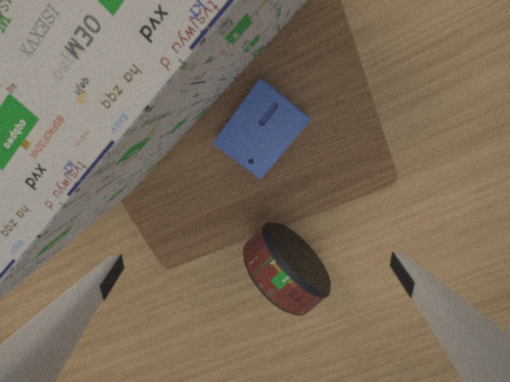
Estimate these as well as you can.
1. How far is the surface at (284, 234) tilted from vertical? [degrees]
0
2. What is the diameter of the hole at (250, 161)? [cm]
0.5
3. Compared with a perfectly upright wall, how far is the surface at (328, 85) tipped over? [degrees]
90
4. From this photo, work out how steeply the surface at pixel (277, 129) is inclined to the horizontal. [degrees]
0
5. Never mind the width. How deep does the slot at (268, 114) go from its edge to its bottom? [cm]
0.7
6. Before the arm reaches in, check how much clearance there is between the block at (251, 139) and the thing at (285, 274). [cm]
4.2
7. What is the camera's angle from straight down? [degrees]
21
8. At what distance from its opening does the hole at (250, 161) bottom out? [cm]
0.7
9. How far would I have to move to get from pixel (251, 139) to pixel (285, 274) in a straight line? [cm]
11.8
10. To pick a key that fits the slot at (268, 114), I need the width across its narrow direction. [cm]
0.6
